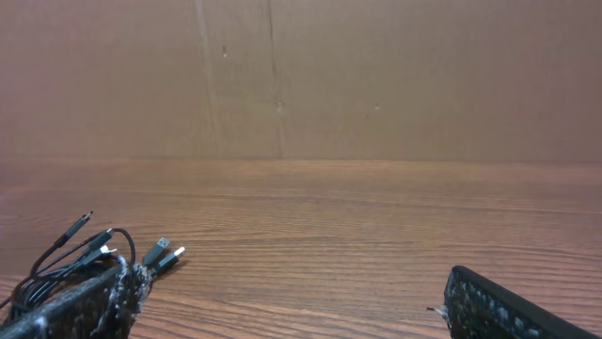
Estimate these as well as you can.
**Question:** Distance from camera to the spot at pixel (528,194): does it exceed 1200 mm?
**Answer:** No.

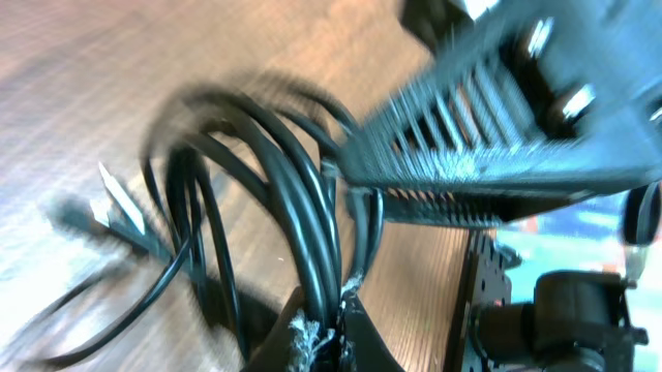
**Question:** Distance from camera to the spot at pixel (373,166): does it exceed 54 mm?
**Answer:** Yes.

